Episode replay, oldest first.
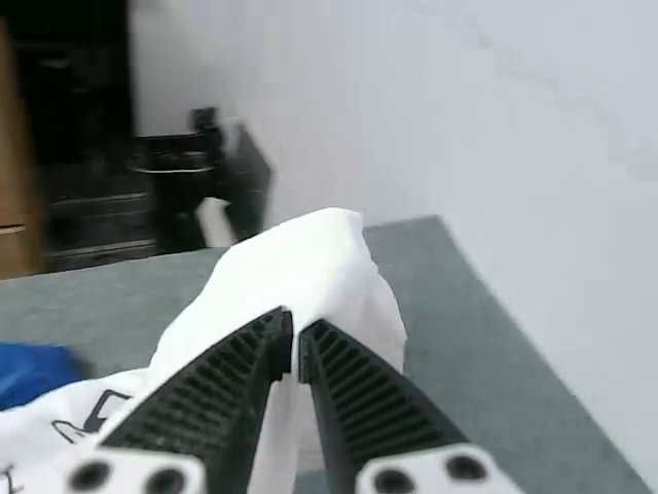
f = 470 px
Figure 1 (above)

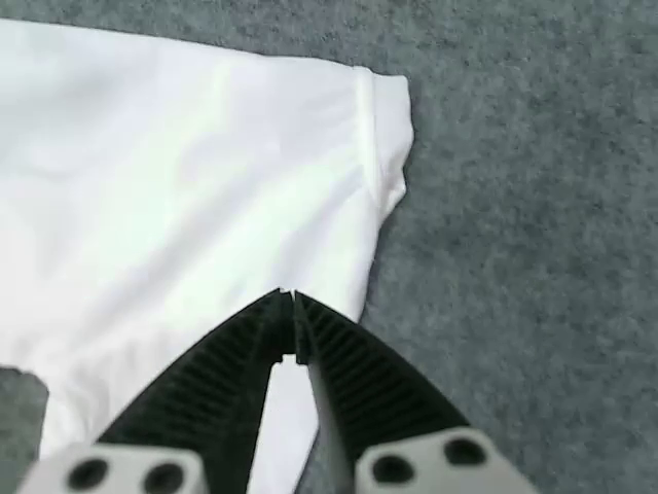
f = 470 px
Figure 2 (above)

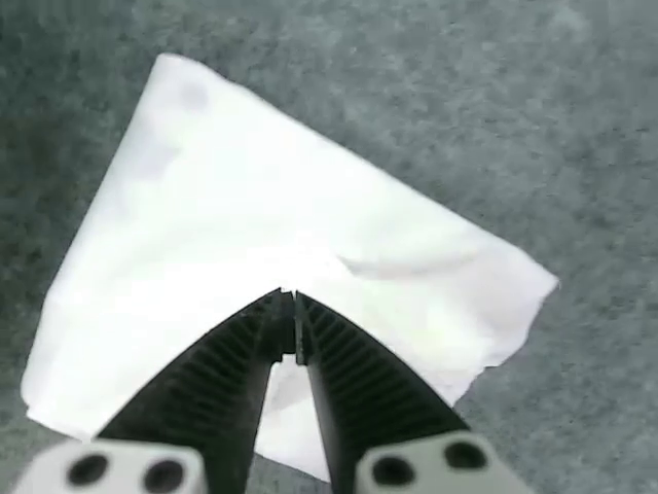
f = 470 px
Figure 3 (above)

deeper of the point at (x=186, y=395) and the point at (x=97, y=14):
point at (x=97, y=14)
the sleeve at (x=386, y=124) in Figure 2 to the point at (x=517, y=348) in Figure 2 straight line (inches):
5
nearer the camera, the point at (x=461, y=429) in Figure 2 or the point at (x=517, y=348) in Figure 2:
point at (x=461, y=429) in Figure 2
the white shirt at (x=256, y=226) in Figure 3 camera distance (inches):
8
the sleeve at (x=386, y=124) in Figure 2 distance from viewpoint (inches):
9
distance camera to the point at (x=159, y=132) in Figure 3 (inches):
7
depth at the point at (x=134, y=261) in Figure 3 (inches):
7
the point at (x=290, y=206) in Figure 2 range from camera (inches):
9
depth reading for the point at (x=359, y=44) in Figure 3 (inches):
7
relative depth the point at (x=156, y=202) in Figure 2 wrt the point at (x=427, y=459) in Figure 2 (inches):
6
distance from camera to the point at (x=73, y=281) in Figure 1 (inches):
19
